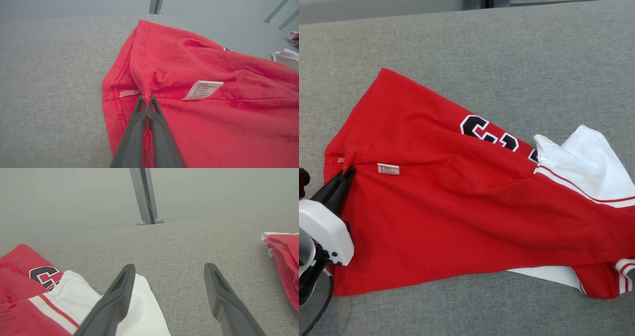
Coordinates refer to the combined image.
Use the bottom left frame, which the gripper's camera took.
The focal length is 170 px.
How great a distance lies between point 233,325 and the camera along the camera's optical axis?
0.215 ft

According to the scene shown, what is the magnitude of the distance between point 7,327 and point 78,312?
5.8cm

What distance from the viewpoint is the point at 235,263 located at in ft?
0.77

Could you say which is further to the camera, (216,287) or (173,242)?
(173,242)

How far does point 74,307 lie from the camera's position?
178mm

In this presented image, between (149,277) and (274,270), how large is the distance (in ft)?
0.56

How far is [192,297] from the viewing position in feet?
0.66

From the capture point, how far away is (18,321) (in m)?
0.16

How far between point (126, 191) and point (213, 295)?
625 millimetres

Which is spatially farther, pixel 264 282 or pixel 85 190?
pixel 85 190

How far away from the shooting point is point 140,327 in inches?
6.99

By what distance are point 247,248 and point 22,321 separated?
293mm

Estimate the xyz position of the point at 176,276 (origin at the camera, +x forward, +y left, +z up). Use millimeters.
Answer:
(235, -37, -33)

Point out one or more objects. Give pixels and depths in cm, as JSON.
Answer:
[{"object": "white sleeve", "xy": [139, 319], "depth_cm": 18.5}, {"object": "grey post", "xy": [139, 170], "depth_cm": 60.5}]

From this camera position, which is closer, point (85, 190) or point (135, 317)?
point (135, 317)

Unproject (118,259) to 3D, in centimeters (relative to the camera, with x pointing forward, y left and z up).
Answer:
(29.2, 5.1, -1.2)

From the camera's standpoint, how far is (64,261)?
317 millimetres

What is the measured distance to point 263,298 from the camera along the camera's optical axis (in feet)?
0.60
